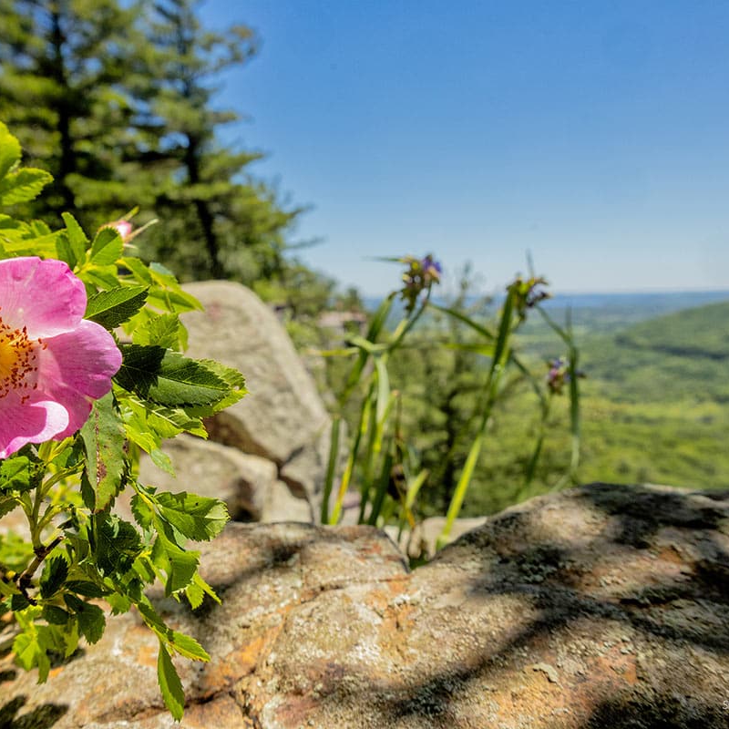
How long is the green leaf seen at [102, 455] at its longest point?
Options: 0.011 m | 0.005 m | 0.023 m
0.023 m
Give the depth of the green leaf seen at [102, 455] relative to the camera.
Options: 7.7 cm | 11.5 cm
11.5 cm
